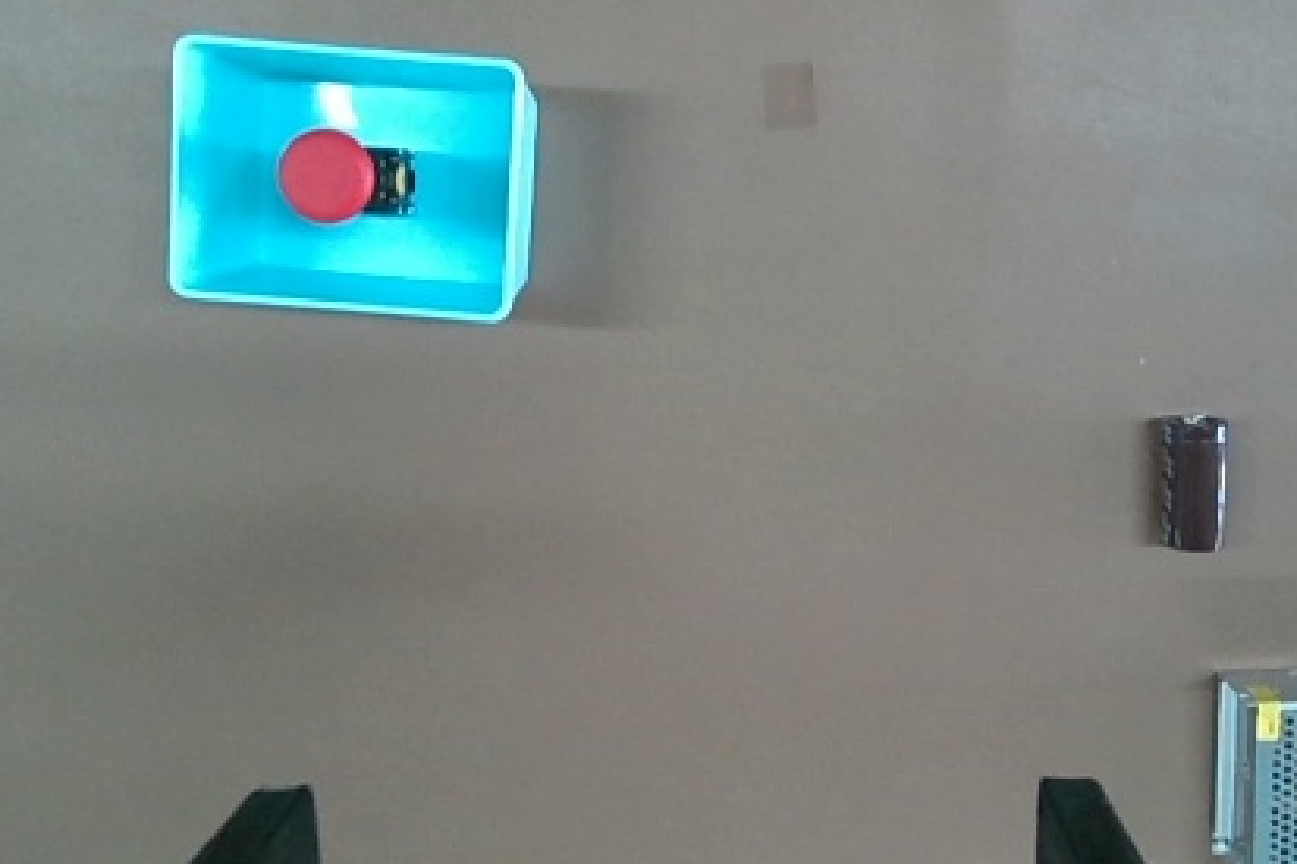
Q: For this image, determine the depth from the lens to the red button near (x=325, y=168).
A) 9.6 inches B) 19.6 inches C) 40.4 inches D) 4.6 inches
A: B
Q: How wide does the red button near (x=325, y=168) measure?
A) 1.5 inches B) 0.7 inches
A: A
